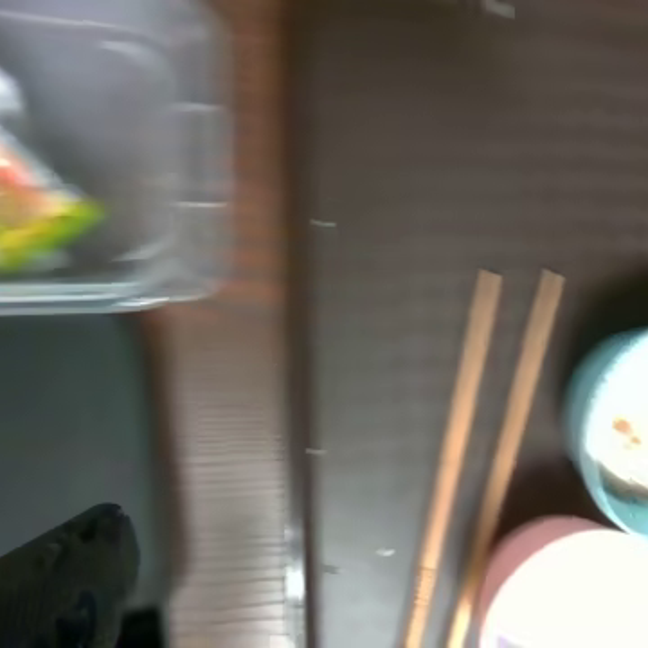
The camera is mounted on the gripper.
1. How far would the fingers have to move in a straight line to touch the chopsticks @ (501, 463)?
My estimate: 251 mm.
2. How far would the fingers have to move in a straight line to touch the wrapper @ (4, 189)?
My estimate: 235 mm.
